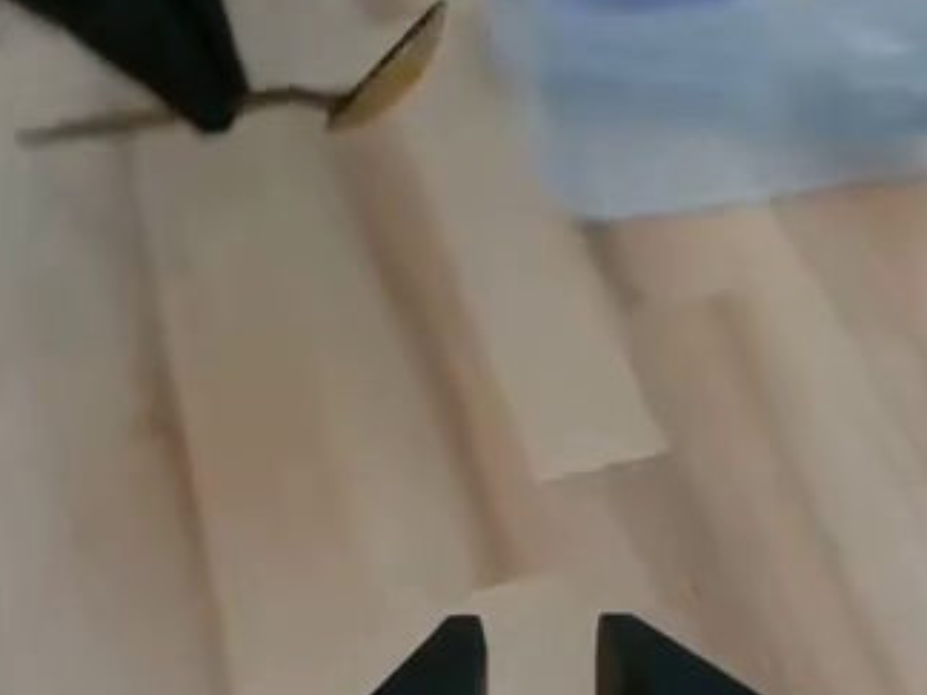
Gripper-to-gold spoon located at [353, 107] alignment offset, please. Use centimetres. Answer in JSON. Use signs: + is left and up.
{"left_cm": 5.1, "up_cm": 6.6}
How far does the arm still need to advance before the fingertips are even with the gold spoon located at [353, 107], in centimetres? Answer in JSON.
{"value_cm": 26.3}
